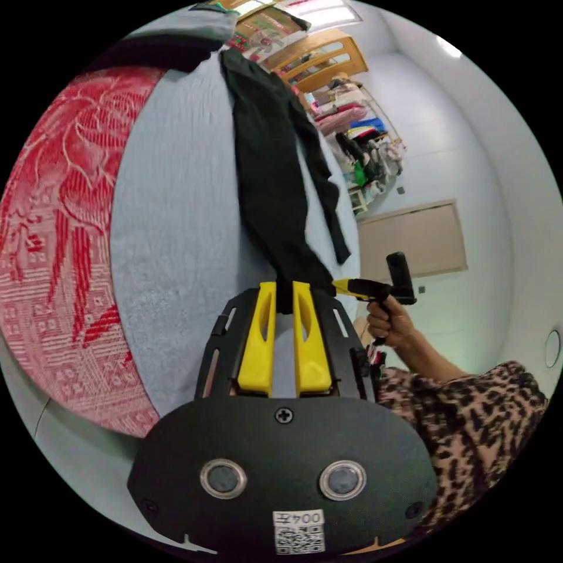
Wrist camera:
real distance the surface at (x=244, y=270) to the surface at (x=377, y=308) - 10 inches
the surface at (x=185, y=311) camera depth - 5 inches
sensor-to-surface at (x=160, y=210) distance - 5 inches
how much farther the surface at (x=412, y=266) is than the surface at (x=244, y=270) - 71 inches
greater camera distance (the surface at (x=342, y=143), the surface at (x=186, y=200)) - the surface at (x=342, y=143)
